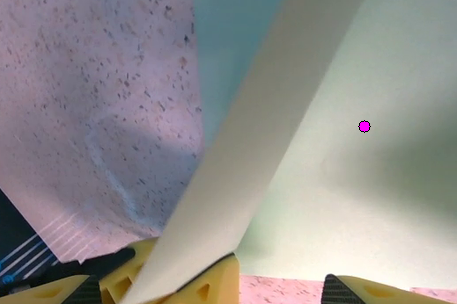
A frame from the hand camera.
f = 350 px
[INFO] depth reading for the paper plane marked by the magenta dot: 9.0 centimeters
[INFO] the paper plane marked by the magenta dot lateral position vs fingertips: 4.0 centimeters right
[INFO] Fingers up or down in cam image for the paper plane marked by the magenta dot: up
